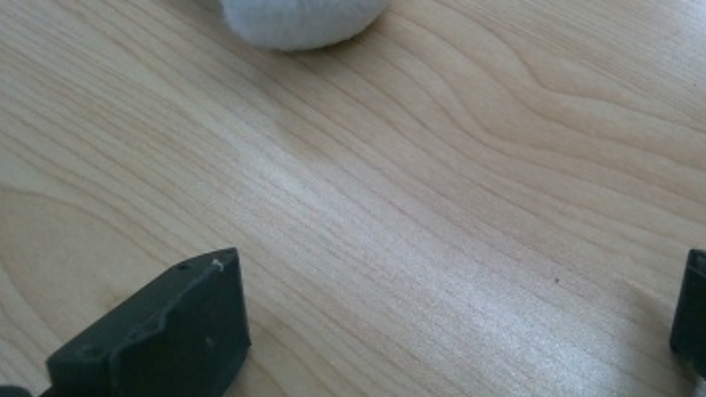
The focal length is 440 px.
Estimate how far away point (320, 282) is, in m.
0.104
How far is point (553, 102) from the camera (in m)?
0.128
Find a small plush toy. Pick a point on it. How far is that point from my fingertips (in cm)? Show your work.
Where the fingertips would meet: at (454, 264), depth ≈ 11.2 cm
Small plush toy: at (288, 24), depth ≈ 11.9 cm
Ahead = object depth - fingertip depth = 11.9 - 11.2 = 0.7 cm
Right of the fingertips ≈ -4.5 cm
Down from the fingertips ≈ -6.6 cm
Total distance = sqrt(ahead^2 + right^2 + down^2) = sqrt(0.7^2 + (-4.5)^2 + (-6.6)^2) = 8.0 cm
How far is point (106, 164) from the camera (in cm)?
12.0
